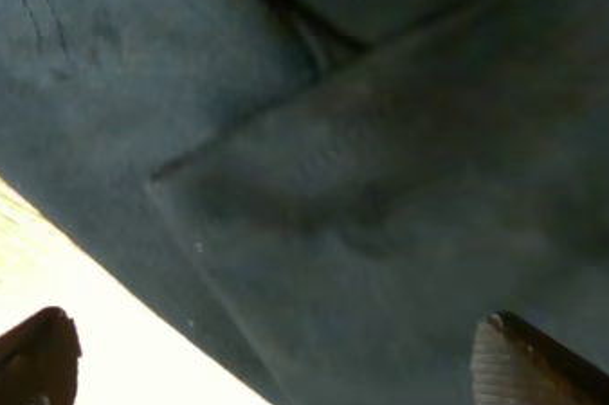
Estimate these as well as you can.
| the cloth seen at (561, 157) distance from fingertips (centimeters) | 8.8 |
